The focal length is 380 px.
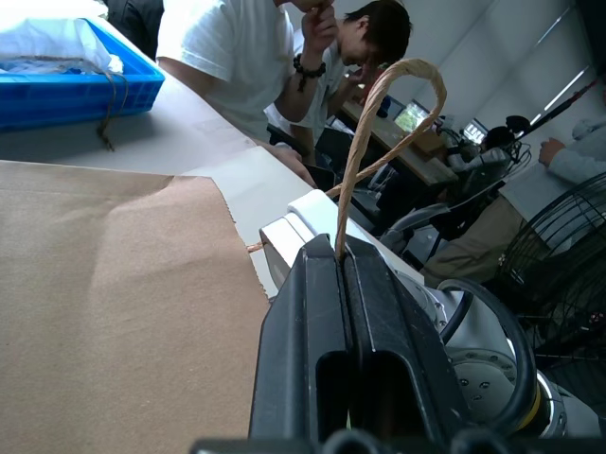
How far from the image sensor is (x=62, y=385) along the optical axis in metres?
0.16

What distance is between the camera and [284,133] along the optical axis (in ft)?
3.44

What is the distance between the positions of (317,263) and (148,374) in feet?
0.48

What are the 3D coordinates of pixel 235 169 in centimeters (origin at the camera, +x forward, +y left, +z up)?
(55.2, 10.0, 8.8)

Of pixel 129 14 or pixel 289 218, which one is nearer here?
pixel 289 218

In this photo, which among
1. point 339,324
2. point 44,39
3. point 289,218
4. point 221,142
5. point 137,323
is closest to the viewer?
point 339,324

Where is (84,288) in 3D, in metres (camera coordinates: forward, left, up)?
(0.200, 0.118, -0.032)

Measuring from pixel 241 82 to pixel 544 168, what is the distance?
3.116 feet

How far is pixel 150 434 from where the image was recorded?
0.16 meters

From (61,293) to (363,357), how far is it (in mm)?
201

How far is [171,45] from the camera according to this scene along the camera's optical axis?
0.75 meters

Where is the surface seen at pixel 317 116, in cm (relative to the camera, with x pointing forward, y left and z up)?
(116.2, -4.5, 35.0)

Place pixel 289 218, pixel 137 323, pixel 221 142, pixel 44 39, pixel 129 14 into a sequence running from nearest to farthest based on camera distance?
1. pixel 289 218
2. pixel 137 323
3. pixel 44 39
4. pixel 221 142
5. pixel 129 14

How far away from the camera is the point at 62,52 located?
358 millimetres

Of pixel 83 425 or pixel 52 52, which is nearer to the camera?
pixel 83 425

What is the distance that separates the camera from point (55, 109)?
35.5 centimetres

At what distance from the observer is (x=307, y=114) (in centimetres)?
109.0

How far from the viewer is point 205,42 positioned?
743 mm

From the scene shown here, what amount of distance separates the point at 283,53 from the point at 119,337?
89.0cm

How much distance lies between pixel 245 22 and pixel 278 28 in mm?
107

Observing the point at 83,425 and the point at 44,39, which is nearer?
the point at 83,425

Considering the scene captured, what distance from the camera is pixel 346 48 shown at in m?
1.13

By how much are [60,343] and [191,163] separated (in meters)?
0.35
